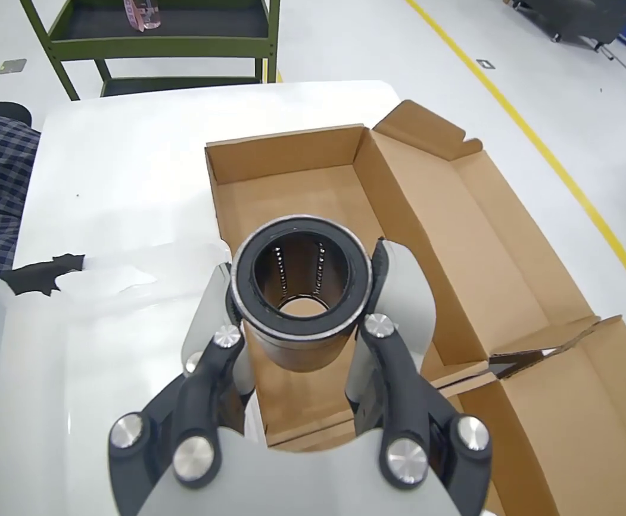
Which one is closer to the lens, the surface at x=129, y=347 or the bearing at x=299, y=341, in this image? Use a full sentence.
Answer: Between the bearing at x=299, y=341 and the surface at x=129, y=347, the nearer to the camera turns out to be the bearing at x=299, y=341.
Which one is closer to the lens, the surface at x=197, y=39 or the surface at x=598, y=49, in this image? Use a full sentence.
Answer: Between the surface at x=598, y=49 and the surface at x=197, y=39, the nearer to the camera turns out to be the surface at x=197, y=39.
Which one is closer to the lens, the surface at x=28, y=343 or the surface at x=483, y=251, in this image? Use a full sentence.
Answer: Between the surface at x=483, y=251 and the surface at x=28, y=343, the nearer to the camera turns out to be the surface at x=28, y=343.
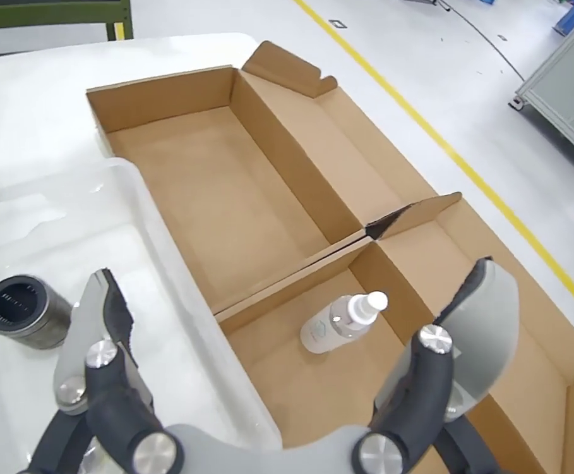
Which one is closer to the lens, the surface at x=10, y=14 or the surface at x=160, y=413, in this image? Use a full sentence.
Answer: Between the surface at x=160, y=413 and the surface at x=10, y=14, the nearer to the camera turns out to be the surface at x=160, y=413.
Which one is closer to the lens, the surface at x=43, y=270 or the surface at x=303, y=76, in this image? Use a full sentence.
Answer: Between the surface at x=303, y=76 and the surface at x=43, y=270, the nearer to the camera turns out to be the surface at x=43, y=270.
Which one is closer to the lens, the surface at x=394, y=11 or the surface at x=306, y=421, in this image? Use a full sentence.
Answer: Between the surface at x=306, y=421 and the surface at x=394, y=11, the nearer to the camera turns out to be the surface at x=306, y=421.
